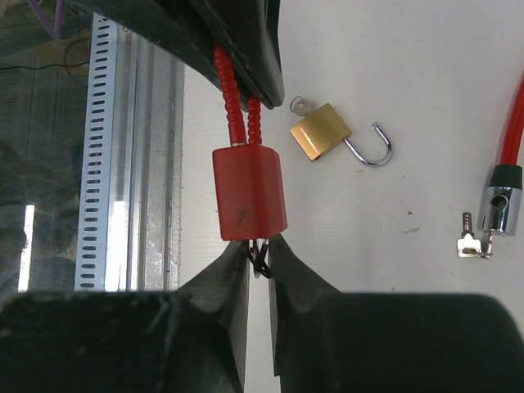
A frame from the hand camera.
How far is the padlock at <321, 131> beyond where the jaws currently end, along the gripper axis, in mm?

Approximately 168 mm

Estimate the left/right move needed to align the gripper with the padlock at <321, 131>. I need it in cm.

Right 5.8 cm

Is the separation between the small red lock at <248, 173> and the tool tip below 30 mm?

No

